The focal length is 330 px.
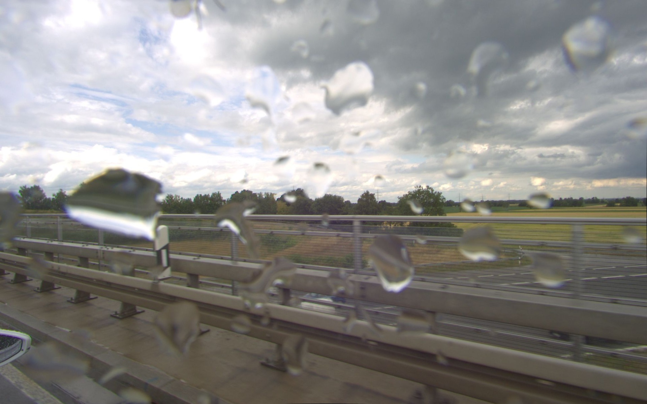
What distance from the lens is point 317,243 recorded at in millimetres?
77900

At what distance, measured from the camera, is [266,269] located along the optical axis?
152 feet

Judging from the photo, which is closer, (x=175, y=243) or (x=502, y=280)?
(x=175, y=243)

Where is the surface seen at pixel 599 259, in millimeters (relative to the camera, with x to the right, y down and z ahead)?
(2112, 377, 2535)

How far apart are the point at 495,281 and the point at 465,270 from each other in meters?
6.63

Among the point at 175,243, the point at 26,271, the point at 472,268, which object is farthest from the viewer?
the point at 472,268

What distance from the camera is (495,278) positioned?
38.6 meters

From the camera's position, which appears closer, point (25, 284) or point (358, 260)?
point (25, 284)

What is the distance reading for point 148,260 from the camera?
157 inches

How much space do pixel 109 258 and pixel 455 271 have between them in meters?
44.7

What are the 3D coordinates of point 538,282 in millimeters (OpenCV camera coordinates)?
(23764, 7958, 36583)

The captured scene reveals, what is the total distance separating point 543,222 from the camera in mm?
2771

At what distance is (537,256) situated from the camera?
9.16 ft

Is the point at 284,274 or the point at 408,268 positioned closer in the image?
the point at 284,274

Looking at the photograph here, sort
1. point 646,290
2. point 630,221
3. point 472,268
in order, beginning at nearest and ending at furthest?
point 630,221, point 646,290, point 472,268

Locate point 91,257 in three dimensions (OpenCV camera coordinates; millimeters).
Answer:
(-3369, 692, 4793)

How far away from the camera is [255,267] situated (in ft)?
155

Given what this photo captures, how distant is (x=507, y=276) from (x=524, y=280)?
7.22 ft

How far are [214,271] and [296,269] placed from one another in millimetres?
11353

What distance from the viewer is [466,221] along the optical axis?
3068mm

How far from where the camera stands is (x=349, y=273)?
43973 millimetres

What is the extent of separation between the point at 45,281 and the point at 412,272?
42.1m

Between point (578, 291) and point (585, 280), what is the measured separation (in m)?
5.43
